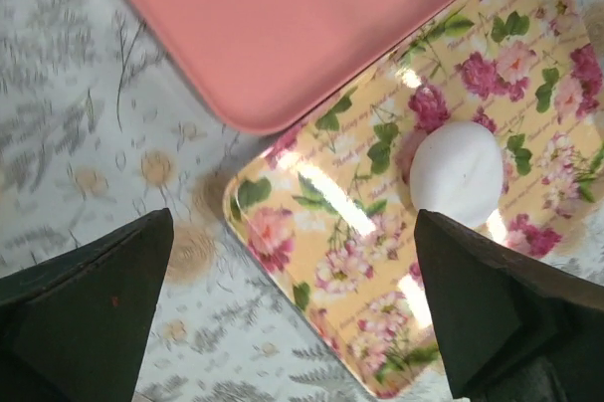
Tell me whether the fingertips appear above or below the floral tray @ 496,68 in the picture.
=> Below.
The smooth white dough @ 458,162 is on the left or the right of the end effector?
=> Right.
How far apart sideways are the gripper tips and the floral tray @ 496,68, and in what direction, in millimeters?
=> Right by 147mm.
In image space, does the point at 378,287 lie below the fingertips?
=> Yes.
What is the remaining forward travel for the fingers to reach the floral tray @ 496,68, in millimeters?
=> 178mm.
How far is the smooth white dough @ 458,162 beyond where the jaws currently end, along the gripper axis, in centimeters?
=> 9.9cm.
